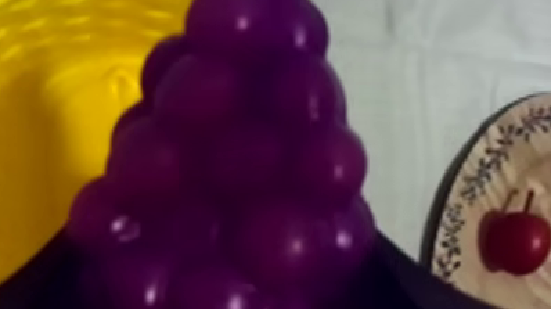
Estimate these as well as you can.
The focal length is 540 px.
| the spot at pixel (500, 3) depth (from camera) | 45 centimetres. |
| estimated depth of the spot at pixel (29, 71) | 31 centimetres. |
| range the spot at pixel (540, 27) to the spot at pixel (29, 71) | 45 centimetres. |
